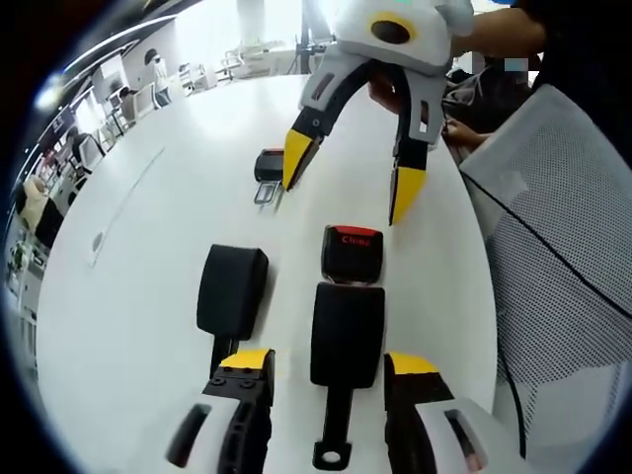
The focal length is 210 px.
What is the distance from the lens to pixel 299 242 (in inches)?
7.36

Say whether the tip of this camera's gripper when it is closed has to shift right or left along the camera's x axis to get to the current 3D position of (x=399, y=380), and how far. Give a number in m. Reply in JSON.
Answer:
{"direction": "right", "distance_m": 0.028}

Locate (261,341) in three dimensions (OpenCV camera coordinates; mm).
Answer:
(-50, 69, 147)

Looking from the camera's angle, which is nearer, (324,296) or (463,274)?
(324,296)

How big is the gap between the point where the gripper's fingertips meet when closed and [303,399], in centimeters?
5.5

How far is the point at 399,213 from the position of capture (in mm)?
148

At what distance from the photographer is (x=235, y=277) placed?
14.0cm

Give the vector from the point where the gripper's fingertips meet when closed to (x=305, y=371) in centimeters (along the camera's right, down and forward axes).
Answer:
(-1.9, 3.0, 2.2)

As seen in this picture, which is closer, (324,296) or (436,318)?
(324,296)

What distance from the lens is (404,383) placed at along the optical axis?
0.233 feet

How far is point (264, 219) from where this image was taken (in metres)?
0.198

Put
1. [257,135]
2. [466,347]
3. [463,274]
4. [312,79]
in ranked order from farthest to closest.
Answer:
1. [257,135]
2. [463,274]
3. [466,347]
4. [312,79]

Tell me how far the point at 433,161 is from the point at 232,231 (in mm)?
277

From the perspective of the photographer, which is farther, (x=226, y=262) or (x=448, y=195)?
(x=448, y=195)

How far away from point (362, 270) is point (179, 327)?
0.169 metres

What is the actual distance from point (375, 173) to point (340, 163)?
1.77 inches

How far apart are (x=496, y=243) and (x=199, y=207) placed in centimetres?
36.9

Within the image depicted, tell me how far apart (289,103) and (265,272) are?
35.6 centimetres

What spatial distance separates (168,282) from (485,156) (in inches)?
16.98

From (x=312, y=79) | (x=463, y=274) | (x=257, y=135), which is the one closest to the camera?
(x=312, y=79)

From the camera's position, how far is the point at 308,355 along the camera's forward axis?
0.143 m

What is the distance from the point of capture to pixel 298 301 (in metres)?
0.162

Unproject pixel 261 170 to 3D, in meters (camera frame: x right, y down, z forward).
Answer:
(-0.072, -0.092, 0.212)

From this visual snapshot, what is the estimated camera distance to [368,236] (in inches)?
6.25

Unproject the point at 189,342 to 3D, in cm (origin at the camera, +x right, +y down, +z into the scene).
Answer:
(-11.8, 7.7, 14.1)

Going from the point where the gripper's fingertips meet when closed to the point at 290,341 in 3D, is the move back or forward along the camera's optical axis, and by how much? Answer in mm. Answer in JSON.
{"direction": "forward", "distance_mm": 32}

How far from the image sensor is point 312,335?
126 mm
